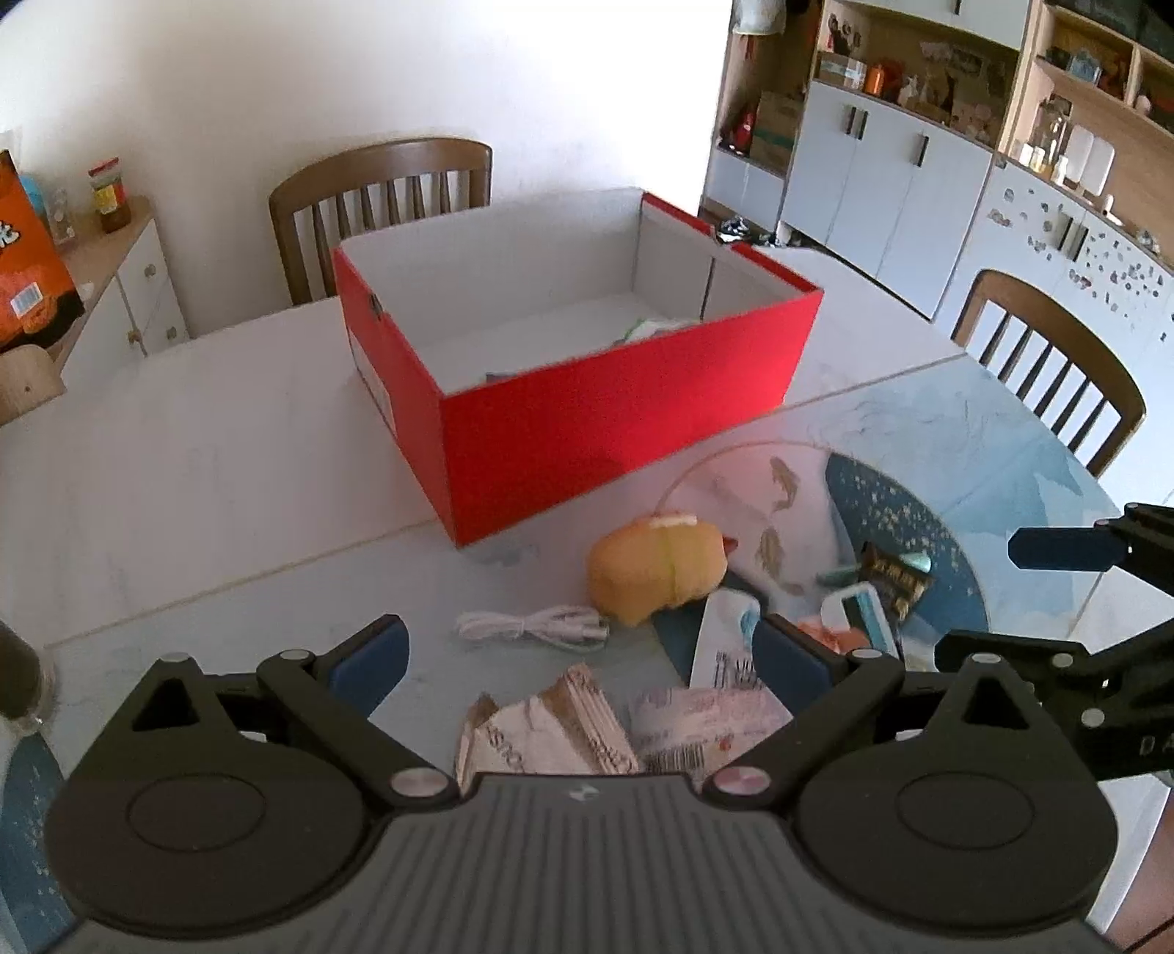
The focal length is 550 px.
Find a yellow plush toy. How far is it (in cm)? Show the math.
Pixel: (654, 564)
Opposite edges: (589, 592), (722, 537)
Size in pixels = √((722 − 589)² + (592 − 537)²) = 144 px
Physical size ≈ 7.3 cm
Distance from the camera = focal length × physical size ÷ size in pixels = 550 × 7.3 ÷ 144 = 27.9 cm
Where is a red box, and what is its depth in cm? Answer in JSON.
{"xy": [532, 293], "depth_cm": 46.1}
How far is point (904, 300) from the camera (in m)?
2.001
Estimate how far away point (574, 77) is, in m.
0.940
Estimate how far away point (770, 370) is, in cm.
36.8
